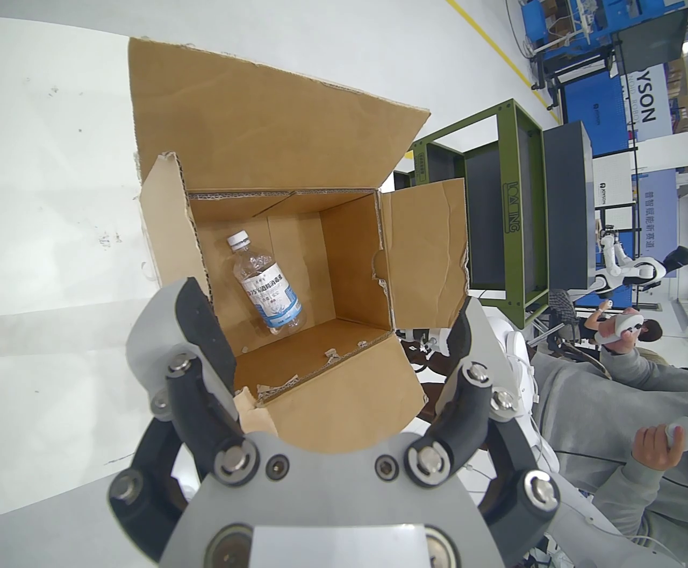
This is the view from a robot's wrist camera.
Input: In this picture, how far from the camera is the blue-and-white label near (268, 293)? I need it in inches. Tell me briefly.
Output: 13.5 in, roughly.
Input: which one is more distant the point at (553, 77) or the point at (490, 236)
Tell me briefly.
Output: The point at (553, 77).
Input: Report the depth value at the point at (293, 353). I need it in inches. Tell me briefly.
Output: 15.9 in from the camera.
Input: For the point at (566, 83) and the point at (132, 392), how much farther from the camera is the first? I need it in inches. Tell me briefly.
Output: 147.5 in.
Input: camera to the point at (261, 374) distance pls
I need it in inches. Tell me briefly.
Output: Roughly 13.9 in.
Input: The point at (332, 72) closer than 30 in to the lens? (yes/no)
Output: no
